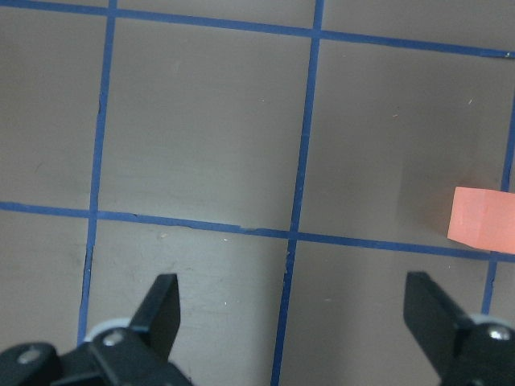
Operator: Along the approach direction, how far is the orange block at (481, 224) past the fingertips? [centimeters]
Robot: Around 23.2 cm.
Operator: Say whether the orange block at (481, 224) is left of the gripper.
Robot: No.
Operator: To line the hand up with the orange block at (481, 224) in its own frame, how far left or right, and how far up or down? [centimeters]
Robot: Right: 20.9 cm, down: 4.3 cm.
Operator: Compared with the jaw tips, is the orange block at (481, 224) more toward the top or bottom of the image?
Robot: Top.
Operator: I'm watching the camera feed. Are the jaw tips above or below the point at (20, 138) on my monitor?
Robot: Below.
